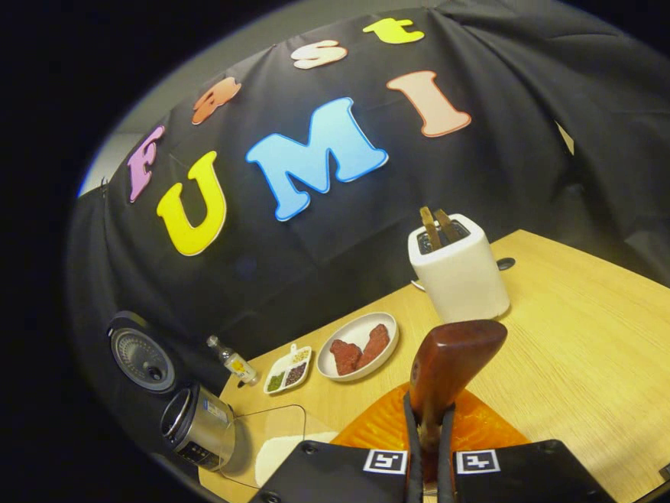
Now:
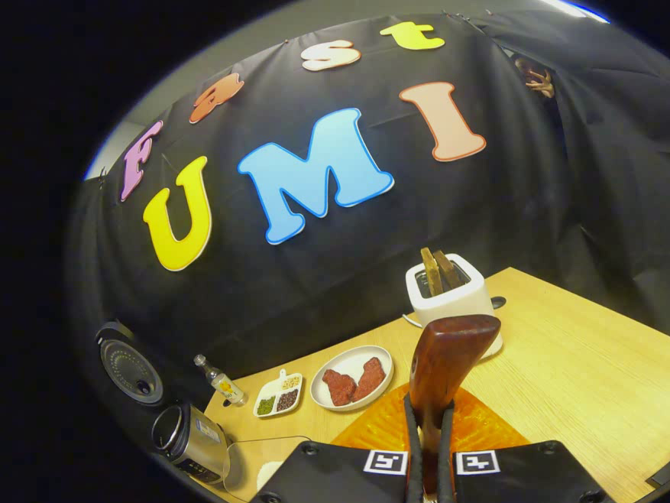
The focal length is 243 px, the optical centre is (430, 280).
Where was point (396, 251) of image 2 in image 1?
[397, 218]
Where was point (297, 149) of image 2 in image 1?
[298, 136]
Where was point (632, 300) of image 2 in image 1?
[629, 257]
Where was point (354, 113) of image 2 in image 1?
[347, 101]
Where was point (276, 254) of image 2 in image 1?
[285, 229]
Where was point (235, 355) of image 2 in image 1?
[248, 331]
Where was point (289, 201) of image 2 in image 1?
[294, 181]
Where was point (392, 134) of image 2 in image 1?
[383, 116]
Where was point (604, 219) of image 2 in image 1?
[593, 180]
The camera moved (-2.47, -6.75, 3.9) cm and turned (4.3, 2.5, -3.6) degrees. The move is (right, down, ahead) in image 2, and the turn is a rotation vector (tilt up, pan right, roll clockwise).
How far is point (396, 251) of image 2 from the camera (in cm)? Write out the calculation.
In image 1: (397, 218)
Lens distortion: too large to triangulate
Depth by eye ~ 66.2 cm
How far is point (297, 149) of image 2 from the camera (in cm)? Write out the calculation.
In image 1: (298, 136)
Lens distortion: too large to triangulate
Depth by eye ~ 49.7 cm
